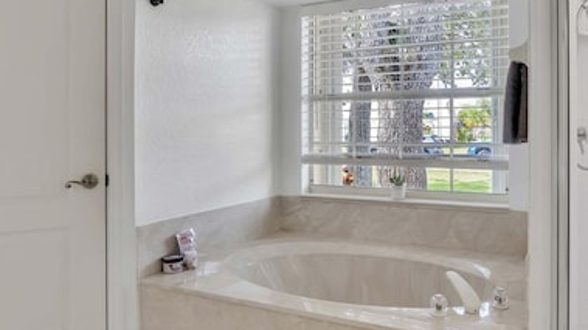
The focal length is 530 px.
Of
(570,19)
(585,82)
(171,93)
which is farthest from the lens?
(171,93)

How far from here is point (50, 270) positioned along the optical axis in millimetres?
2405

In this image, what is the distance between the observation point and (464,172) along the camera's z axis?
2.93 metres

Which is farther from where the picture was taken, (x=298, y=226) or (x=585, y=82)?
(x=298, y=226)

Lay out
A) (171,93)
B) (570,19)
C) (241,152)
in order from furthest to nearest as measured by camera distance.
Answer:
(241,152), (171,93), (570,19)

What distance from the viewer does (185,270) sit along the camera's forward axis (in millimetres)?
2636

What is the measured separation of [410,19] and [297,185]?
4.12 feet

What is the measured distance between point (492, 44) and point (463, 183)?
0.79m

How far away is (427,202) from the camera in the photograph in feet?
9.77

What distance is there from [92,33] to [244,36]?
957 mm

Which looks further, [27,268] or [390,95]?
[390,95]

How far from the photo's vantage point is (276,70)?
3.46m

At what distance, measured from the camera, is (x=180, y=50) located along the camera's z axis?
107 inches

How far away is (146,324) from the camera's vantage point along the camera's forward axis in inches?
99.9

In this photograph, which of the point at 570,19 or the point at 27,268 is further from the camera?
the point at 27,268

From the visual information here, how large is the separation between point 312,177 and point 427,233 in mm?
884

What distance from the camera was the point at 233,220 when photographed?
309 centimetres

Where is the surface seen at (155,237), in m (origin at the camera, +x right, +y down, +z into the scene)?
(-0.65, 0.35, 2.63)

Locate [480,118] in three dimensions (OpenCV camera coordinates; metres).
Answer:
(1.04, -0.26, 2.84)

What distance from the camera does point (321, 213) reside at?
3.32 metres

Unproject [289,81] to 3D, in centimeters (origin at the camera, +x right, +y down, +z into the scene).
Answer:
(-2, -55, 344)

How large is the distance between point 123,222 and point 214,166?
2.05 feet

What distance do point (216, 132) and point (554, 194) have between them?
1.87 meters
